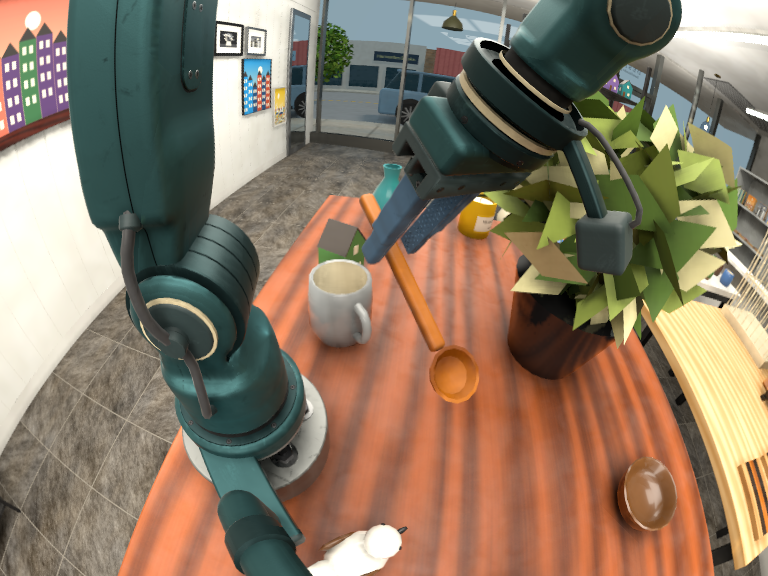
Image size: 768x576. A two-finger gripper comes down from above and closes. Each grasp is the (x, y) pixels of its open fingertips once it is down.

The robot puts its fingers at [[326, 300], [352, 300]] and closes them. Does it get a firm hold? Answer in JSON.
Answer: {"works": false, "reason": "too_narrow"}

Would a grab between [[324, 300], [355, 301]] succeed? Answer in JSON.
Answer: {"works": false, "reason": "too_narrow"}

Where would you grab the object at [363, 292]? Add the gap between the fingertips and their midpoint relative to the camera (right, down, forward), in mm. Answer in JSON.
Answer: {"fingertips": [[303, 299], [376, 302]], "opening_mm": 90, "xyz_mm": [-54, 15, 383]}

